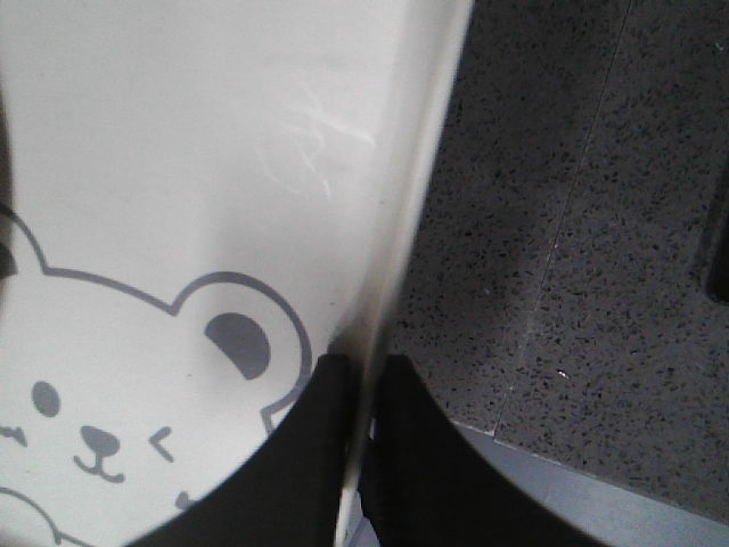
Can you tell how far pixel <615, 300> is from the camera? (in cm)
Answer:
24.2
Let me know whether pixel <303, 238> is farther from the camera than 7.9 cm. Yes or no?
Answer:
yes
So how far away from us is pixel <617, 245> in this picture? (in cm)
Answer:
24.1
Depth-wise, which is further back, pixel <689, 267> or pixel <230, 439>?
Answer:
pixel <689, 267>
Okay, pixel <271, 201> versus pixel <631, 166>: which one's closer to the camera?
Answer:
pixel <271, 201>
